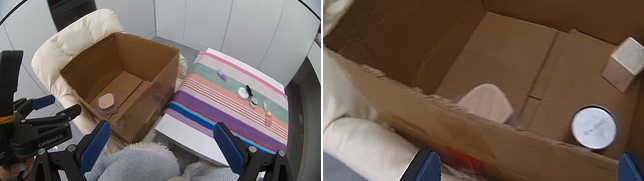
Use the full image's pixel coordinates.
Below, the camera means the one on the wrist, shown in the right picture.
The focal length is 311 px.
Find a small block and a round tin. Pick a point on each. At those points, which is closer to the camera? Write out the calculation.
Small block: pixel (627, 62), depth ≈ 39.9 cm
Round tin: pixel (594, 128), depth ≈ 33.9 cm
Depths: 33.9 < 39.9
Answer: round tin
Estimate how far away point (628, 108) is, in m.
0.417
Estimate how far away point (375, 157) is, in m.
0.285
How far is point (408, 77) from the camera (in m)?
0.390
